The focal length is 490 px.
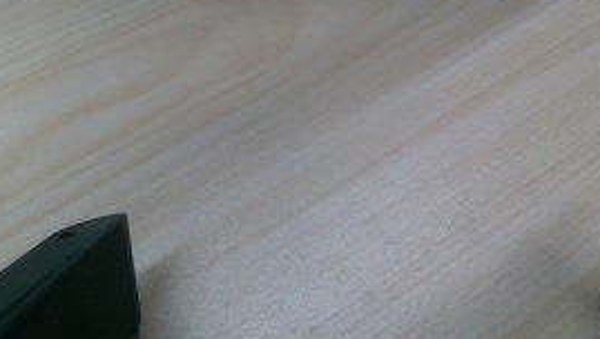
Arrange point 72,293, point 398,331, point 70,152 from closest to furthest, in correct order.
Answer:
point 72,293 < point 398,331 < point 70,152

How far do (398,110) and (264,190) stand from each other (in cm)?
4.7

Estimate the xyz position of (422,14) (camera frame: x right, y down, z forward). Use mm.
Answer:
(41, -51, 162)

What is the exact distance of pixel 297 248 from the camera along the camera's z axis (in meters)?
0.13

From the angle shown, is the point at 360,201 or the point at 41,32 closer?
the point at 360,201

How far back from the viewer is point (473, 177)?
0.13 m

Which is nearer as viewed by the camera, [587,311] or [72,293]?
[72,293]

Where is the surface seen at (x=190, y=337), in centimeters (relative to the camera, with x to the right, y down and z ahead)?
(-2.7, 4.1, 11.7)

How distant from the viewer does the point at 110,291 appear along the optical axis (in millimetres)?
82

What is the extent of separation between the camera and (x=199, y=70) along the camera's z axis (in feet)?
0.50

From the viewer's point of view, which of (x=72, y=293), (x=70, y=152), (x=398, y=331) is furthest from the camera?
(x=70, y=152)

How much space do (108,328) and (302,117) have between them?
83 mm

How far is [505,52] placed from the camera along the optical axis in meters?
0.15

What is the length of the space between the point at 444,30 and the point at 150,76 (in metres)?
0.10

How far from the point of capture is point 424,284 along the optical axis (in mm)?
121

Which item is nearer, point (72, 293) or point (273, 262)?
point (72, 293)

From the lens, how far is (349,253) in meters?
0.13

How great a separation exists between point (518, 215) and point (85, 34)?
0.476 ft

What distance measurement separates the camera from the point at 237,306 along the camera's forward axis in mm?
121

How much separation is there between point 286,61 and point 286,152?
3.3cm

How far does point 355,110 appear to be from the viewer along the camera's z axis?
0.477 feet

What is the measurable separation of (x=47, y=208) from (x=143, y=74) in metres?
0.05

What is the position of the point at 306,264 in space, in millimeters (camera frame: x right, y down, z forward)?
(2, 25, 125)
